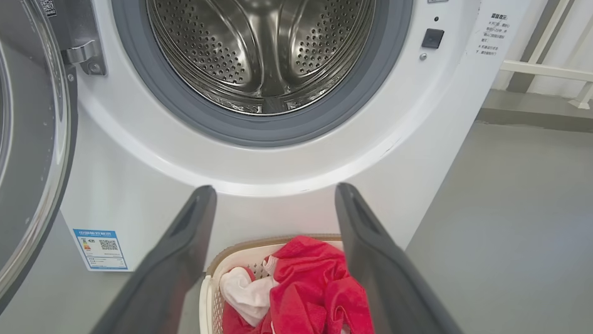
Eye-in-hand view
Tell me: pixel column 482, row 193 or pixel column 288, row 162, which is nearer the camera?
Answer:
Of pixel column 288, row 162 and pixel column 482, row 193, the one nearer the lens is pixel column 288, row 162.
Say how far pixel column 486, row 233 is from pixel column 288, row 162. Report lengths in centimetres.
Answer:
Between pixel column 486, row 233 and pixel column 288, row 162, the distance is 60.0 centimeters.
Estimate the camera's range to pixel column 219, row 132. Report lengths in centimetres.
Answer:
Along the camera's viewing axis, pixel column 219, row 132 is 41.7 centimeters out.
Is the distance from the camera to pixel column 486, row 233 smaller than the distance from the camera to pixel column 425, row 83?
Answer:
no
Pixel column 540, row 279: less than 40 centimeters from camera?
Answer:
no
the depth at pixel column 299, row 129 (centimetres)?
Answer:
The camera is separated from pixel column 299, row 129 by 42.8 centimeters.
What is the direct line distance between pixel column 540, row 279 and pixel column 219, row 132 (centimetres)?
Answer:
The straight-line distance between pixel column 540, row 279 and pixel column 219, row 132 is 74.8 centimeters.
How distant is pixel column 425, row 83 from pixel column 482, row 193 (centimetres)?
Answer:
The straight-line distance between pixel column 482, row 193 and pixel column 425, row 83 is 64.0 centimeters.
